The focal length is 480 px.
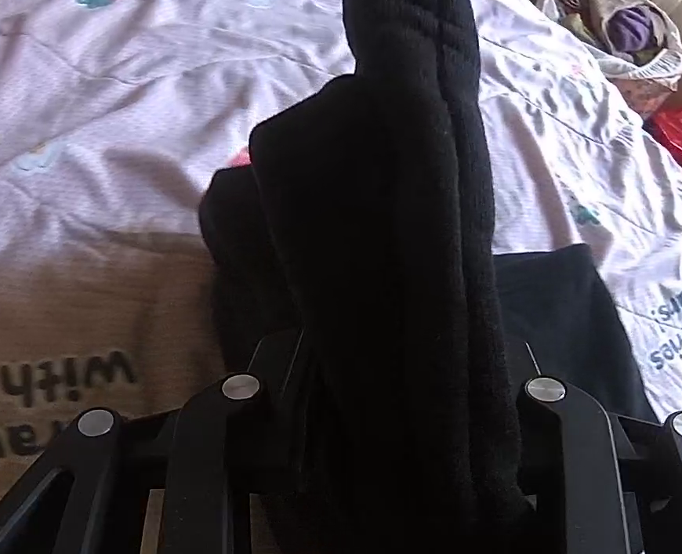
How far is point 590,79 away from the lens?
1.852 feet

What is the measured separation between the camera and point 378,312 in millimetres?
87

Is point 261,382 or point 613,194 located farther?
point 613,194

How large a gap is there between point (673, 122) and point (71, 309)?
1.693 meters

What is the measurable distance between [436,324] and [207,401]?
0.042 m

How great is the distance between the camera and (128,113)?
0.279m

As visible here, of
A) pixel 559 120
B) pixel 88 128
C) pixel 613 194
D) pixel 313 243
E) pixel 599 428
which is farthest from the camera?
pixel 559 120

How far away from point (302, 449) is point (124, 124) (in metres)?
0.266

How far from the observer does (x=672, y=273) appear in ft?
1.270

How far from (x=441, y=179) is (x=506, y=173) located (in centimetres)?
32.7

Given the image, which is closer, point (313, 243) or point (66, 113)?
point (313, 243)

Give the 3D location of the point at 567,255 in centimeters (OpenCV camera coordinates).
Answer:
(15.7, -1.1, 31.2)

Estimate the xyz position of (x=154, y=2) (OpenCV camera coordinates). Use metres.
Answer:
(-0.167, -0.223, 0.342)

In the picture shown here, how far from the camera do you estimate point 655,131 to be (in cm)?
126.8

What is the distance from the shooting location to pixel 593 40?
1169 millimetres

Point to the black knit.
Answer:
(391, 193)

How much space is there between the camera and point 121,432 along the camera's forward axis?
7.4cm

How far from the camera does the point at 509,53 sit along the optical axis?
50.4cm
